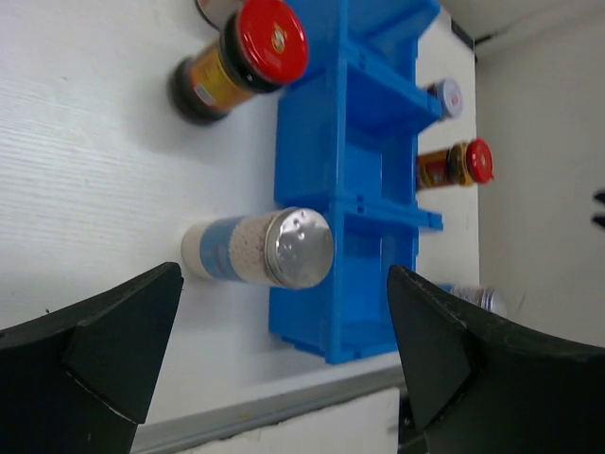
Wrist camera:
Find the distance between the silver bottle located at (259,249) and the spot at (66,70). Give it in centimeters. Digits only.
22.2

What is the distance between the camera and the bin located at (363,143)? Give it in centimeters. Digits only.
55.2

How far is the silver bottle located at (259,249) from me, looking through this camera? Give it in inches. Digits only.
10.4

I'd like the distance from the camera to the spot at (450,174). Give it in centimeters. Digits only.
53.2

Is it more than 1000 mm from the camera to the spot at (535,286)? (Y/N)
N

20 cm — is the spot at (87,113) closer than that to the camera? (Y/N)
N

